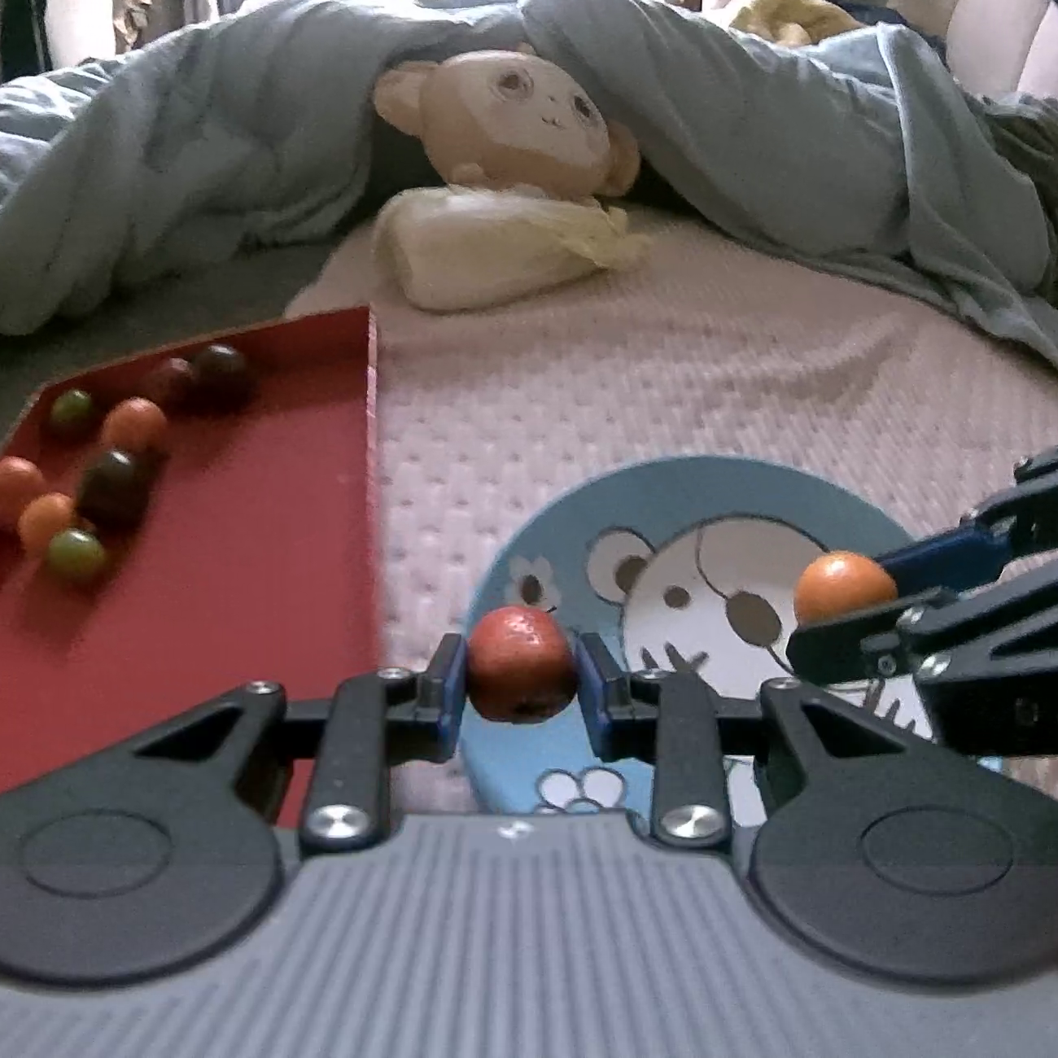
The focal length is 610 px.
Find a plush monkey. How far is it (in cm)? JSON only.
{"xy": [517, 123], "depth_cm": 40.9}
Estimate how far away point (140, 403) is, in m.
0.272
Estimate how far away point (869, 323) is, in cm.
39.9
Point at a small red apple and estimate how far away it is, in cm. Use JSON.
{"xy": [518, 662], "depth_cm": 13.9}
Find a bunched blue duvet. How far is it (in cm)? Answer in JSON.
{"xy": [102, 204], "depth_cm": 35.7}
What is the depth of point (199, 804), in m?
0.057
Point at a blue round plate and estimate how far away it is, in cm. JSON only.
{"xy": [704, 489], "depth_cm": 25.1}
